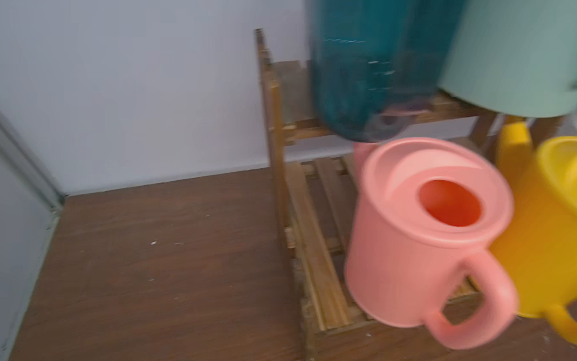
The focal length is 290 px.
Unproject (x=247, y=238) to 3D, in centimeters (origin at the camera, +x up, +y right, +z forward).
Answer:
(-9.6, -6.9, 50.5)

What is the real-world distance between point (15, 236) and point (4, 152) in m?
0.123

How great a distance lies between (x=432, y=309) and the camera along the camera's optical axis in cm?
21.3

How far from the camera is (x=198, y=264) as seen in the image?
1.552ft

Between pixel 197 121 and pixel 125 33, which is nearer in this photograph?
pixel 125 33

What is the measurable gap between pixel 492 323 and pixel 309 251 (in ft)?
0.562

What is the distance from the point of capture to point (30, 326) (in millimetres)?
421

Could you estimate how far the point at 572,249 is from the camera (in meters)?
0.184

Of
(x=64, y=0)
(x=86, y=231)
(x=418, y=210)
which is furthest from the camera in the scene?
(x=86, y=231)

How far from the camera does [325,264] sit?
288mm

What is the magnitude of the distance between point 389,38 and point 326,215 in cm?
21.5

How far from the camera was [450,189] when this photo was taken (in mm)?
194

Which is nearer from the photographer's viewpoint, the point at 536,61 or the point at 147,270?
the point at 536,61

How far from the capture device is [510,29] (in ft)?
0.609

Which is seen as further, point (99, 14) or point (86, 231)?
point (86, 231)

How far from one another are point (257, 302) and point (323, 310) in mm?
193

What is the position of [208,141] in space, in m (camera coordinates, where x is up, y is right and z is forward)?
(0.069, -0.153, 0.578)

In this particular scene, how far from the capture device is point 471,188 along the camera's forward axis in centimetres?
18.6

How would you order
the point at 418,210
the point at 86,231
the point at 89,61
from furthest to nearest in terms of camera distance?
the point at 86,231 > the point at 89,61 > the point at 418,210

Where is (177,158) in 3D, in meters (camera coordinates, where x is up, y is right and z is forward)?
(0.038, -0.217, 0.591)

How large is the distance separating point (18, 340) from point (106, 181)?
0.276m

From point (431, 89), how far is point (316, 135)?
8.8cm

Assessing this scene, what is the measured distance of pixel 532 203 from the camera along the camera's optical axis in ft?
0.647
